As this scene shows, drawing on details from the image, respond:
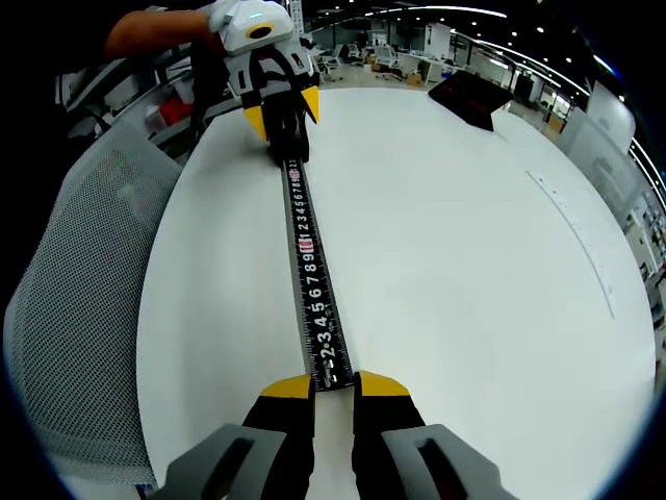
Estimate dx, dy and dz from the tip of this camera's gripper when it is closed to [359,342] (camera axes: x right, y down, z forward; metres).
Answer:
(0.011, -0.012, 0.010)

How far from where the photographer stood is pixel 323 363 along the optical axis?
0.383 ft

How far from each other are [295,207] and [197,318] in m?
0.125

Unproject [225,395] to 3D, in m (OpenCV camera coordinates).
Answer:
(-0.075, 0.089, 0.118)

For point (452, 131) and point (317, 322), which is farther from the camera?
point (452, 131)

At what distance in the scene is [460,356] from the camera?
0.124 m

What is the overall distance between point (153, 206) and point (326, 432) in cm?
34.1

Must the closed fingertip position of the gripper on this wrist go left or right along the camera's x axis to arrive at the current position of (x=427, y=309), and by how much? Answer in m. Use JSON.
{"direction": "right", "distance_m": 0.060}

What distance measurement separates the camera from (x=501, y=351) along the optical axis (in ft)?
0.397

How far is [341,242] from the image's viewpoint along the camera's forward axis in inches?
6.94

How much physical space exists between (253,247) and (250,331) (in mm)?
73

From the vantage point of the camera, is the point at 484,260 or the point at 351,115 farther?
the point at 351,115

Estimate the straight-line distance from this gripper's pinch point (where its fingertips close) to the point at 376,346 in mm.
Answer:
25

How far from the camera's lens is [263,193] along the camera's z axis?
0.709ft

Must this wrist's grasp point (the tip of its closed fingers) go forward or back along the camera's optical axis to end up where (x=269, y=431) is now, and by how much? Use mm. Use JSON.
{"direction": "back", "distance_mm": 73}

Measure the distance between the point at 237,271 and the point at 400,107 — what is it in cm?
41.5

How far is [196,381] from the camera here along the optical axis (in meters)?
0.121

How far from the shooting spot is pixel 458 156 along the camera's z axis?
241 millimetres

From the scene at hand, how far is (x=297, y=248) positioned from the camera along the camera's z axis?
16.5 cm

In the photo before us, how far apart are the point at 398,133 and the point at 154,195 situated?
373 mm

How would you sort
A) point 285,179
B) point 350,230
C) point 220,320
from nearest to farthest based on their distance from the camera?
point 220,320 → point 350,230 → point 285,179

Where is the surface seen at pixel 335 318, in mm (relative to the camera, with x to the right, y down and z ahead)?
(0, 33, 136)

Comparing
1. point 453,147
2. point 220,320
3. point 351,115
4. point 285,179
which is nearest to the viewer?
point 220,320

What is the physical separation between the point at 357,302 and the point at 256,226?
115 millimetres

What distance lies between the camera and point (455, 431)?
0.097 m

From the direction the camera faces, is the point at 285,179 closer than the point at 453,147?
Yes

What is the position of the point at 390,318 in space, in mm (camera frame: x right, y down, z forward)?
(37, 36, 143)
